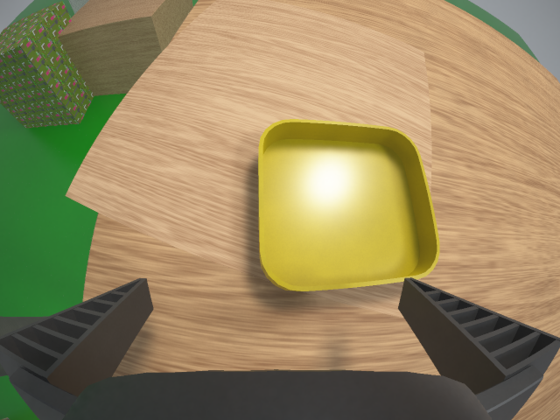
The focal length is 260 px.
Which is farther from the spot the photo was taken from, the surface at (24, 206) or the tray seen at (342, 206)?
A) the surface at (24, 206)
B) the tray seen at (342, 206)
A

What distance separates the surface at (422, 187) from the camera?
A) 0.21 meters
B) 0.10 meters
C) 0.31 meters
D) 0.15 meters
D

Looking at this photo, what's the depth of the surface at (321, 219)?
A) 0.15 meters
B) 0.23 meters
A

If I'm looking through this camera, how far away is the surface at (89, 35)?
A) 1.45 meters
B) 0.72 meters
B

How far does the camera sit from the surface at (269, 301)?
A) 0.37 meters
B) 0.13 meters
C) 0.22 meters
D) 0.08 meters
B

